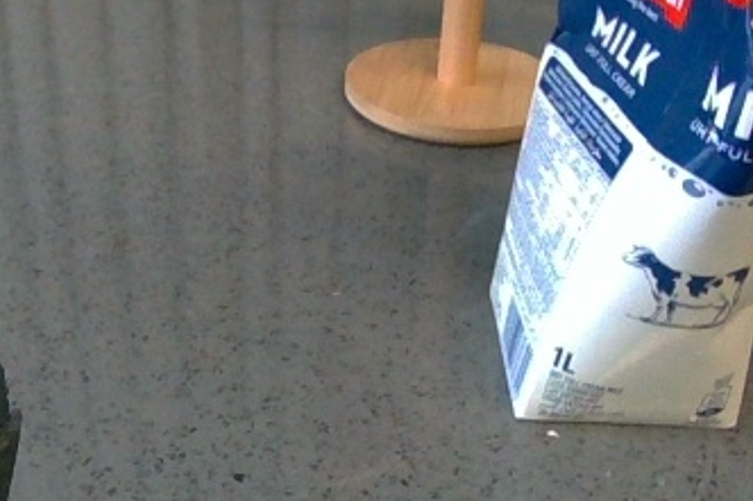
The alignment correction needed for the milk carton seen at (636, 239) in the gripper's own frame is 87 millimetres to the right and 71 millimetres down.
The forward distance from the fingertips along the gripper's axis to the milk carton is 130 millimetres.
